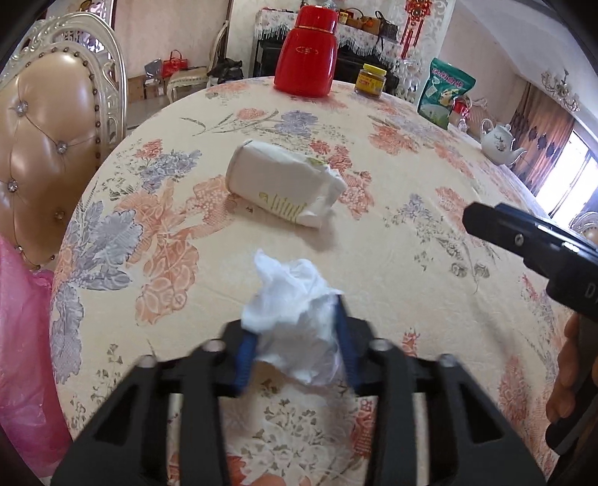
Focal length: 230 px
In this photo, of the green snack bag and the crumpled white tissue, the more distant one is the green snack bag.
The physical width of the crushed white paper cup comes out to 0.052 m.
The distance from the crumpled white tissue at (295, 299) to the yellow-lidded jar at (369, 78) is 0.725 m.
